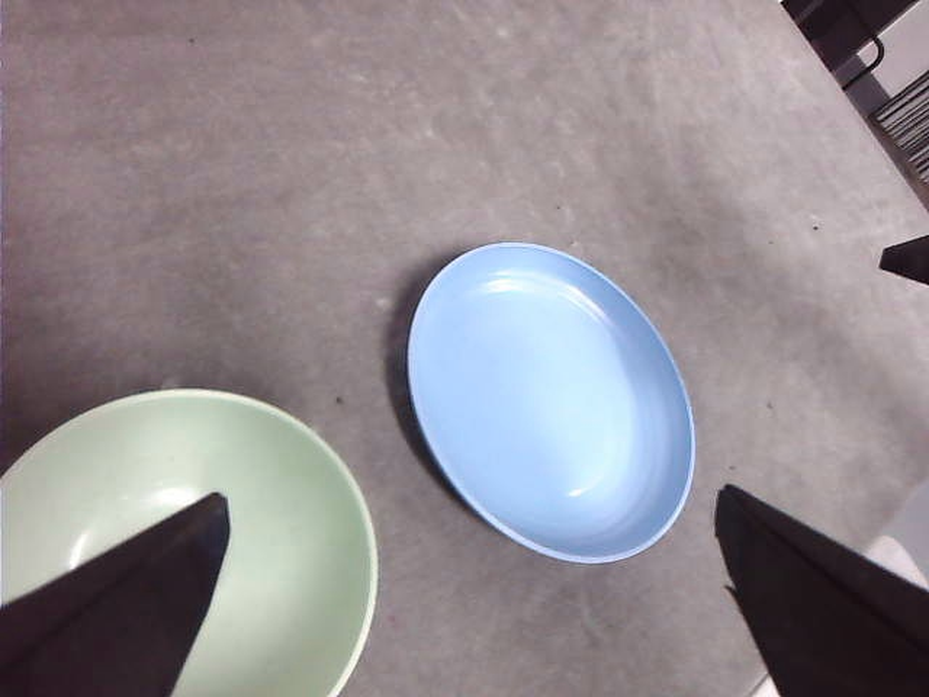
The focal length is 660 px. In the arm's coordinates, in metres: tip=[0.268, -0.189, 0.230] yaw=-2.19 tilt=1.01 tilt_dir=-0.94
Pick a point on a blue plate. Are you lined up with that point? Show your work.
Blue plate: pixel (546, 385)
Where the gripper would land if lowered straight down: (274, 656)
Offset right in the picture ≈ 0.141 m
Offset up in the picture ≈ 0.161 m
Picture right, in the arm's axes = (cos(yaw), sin(yaw)) = (cos(-2.19), sin(-2.19)) = (-0.580, -0.814)
Picture up, in the arm's axes = (-sin(yaw), cos(yaw)) = (0.814, -0.580)
Move = offset right × picture right + offset up × picture up = 0.141 × (-0.580, -0.814) + 0.161 × (0.814, -0.580) = (0.049, -0.208) m
New position = tip + move = (0.268, -0.189) + (0.049, -0.208) = (0.317, -0.397) m
Length of the move = √(0.049² + (-0.208)²) = 0.214 m
Lined up (within 0.02 m)? 0.214 ≥ 0.02, so no
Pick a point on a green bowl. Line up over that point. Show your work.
Green bowl: pixel (288, 617)
Where the gripper would land if lowered straight down: (274, 656)
Offset right in the picture ≈ 0.003 m
Offset up in the picture ≈ 0.015 m
Picture right, in the arm's axes = (cos(yaw), sin(yaw)) = (cos(-2.19), sin(-2.19)) = (-0.580, -0.814)
Picture up, in the arm's axes = (-sin(yaw), cos(yaw)) = (0.814, -0.580)
Move = offset right × picture right + offset up × picture up = 0.003 × (-0.580, -0.814) + 0.015 × (0.814, -0.580) = (0.010, -0.011) m
New position = tip + move = (0.268, -0.189) + (0.010, -0.011) = (0.278, -0.200) m
Length of the move = √(0.010² + (-0.011)²) = 0.015 m
Lined up before the move (within 0.02 m)? 0.015 < 0.02, so yes
